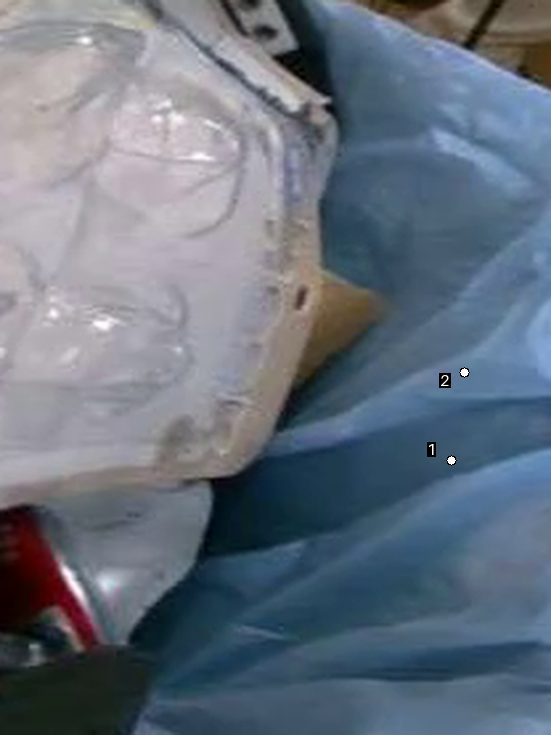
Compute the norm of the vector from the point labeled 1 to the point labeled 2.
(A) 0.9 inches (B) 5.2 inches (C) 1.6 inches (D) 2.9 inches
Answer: (A)
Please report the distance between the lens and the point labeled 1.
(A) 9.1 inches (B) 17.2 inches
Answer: (A)
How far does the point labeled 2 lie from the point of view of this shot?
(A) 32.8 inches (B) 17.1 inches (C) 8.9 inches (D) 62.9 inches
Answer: (C)
